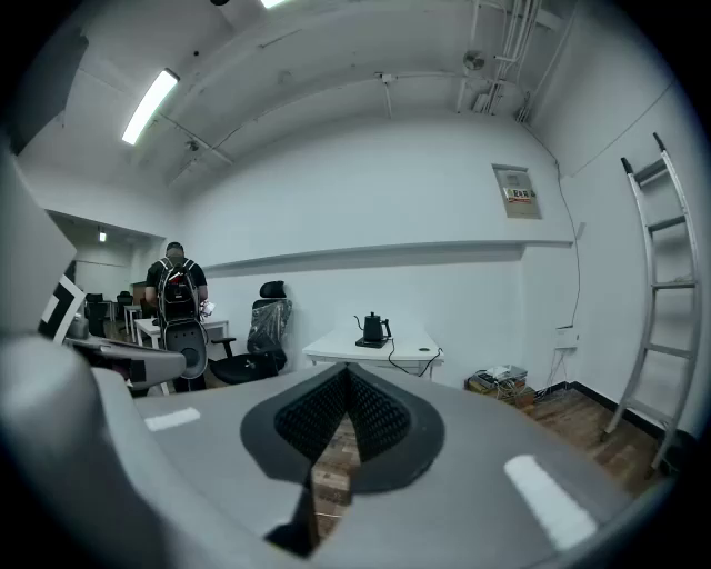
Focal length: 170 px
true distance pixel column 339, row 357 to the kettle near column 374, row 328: 0.30 metres
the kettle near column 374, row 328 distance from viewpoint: 1.08 metres
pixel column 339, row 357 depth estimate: 0.94 metres
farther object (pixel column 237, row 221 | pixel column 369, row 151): pixel column 237, row 221
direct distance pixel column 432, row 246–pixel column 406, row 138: 1.13 metres
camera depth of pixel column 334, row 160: 1.50 metres
